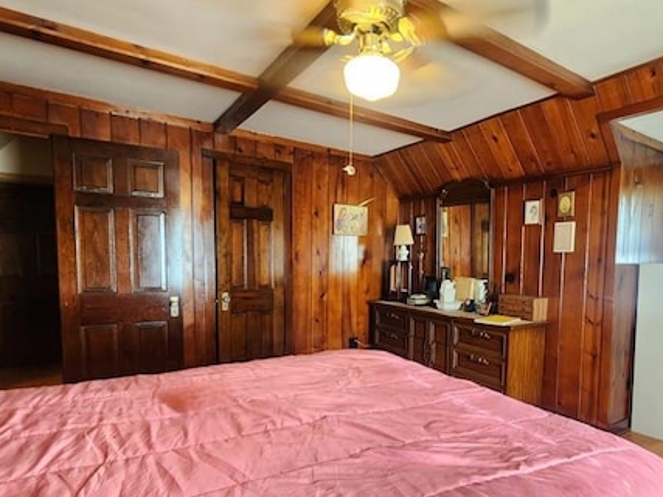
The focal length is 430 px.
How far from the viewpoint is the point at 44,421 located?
149 centimetres

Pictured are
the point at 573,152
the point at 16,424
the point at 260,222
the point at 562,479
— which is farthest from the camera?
the point at 260,222

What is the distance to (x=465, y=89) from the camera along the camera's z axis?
9.26 ft

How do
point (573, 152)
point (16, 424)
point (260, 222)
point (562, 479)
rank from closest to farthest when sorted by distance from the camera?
point (562, 479) → point (16, 424) → point (573, 152) → point (260, 222)

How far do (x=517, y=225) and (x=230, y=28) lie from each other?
2.67 m

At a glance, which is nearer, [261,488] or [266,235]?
[261,488]

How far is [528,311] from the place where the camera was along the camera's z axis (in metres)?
3.32

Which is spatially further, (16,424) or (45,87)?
(45,87)

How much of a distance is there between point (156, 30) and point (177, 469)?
2.16 m

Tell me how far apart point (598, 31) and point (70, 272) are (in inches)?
141

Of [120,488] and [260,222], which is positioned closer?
[120,488]

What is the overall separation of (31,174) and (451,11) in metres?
4.96

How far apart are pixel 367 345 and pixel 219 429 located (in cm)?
350

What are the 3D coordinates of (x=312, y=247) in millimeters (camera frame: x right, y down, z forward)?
(-156, 16, 4397)

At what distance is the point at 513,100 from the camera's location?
116 inches

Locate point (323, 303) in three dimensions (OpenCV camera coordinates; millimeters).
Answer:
(-53, 598, 4465)

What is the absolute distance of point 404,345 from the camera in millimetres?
4160

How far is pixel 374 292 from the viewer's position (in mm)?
4797

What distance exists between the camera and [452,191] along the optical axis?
166 inches

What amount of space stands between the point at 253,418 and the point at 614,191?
2.97m

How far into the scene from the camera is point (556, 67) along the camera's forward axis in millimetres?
2373

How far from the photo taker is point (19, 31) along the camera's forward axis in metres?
2.43

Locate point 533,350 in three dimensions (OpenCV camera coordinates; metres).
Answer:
(1.67, 0.84, 3.24)
